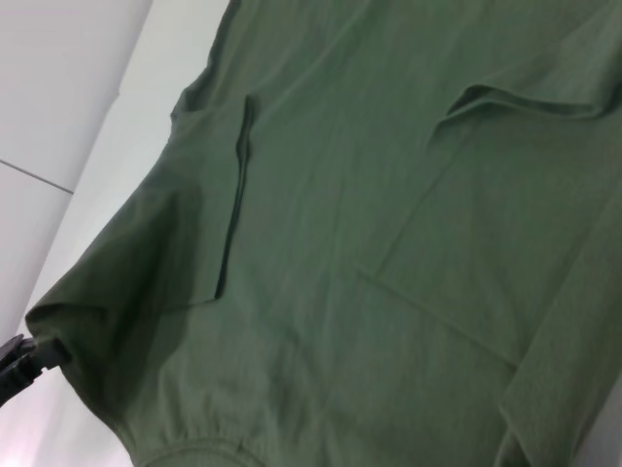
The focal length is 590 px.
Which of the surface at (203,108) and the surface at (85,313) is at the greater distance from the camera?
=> The surface at (203,108) is the farther one.
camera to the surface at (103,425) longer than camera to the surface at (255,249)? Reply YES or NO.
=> YES
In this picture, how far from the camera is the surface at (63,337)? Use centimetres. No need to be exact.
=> Its depth is about 47 centimetres.
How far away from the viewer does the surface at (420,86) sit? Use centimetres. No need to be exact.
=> The camera is 34 centimetres from the surface at (420,86).
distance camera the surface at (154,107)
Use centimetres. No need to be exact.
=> Depth: 75 centimetres.
